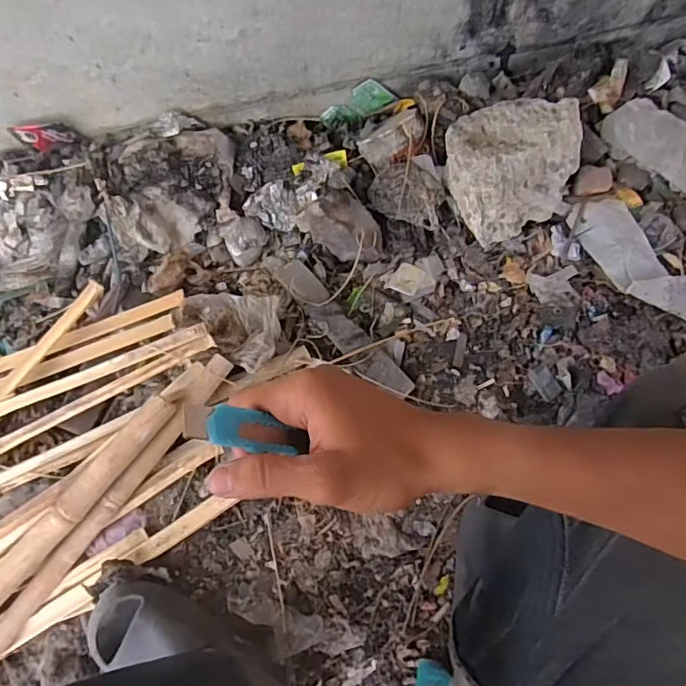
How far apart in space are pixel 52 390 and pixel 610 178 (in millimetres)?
963

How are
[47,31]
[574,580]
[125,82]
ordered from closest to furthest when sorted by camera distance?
[574,580] → [47,31] → [125,82]

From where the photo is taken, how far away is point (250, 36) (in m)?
0.782

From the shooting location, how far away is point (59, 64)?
0.762 meters

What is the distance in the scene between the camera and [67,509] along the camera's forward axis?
718mm

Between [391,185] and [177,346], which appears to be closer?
[177,346]

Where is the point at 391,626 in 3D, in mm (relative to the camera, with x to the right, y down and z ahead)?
(66, 389, 724)

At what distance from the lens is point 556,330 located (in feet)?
2.736

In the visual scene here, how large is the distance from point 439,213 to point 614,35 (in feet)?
1.397

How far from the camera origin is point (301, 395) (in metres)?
0.292

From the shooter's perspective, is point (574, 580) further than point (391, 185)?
No

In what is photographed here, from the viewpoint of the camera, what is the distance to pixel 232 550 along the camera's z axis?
29.66 inches

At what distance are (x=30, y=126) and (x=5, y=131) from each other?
0.133ft

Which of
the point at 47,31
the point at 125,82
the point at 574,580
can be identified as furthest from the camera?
the point at 125,82

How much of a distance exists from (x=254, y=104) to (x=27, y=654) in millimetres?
904

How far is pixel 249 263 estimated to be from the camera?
89.8 cm

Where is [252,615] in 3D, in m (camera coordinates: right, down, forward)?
(-0.124, 0.371, 0.719)

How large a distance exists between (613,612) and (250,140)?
856mm

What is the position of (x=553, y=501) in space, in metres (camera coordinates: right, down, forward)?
(0.117, 0.088, 0.293)

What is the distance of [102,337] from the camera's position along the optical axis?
847mm

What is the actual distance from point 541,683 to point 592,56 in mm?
950

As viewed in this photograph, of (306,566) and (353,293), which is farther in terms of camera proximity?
(353,293)

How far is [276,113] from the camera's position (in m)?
0.933
